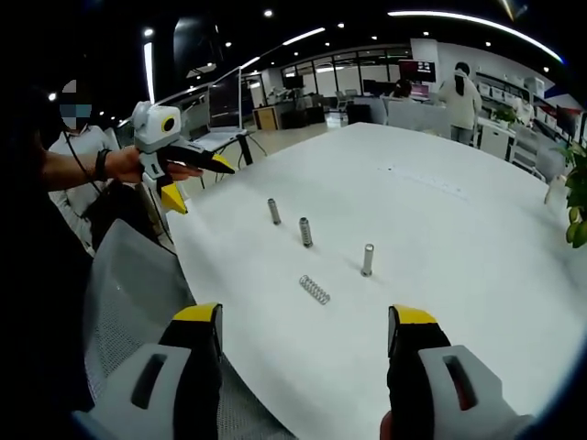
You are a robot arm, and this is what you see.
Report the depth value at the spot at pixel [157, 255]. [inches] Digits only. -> 13.0
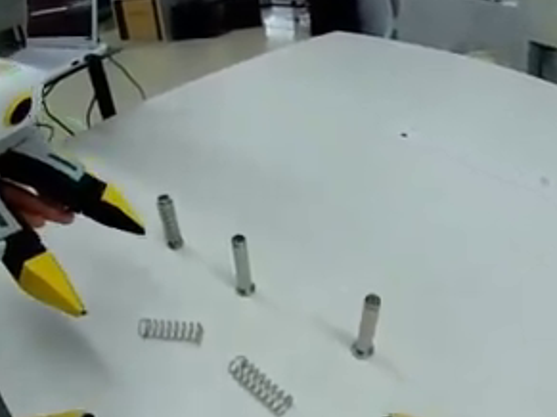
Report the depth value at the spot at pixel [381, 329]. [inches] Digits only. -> 11.9
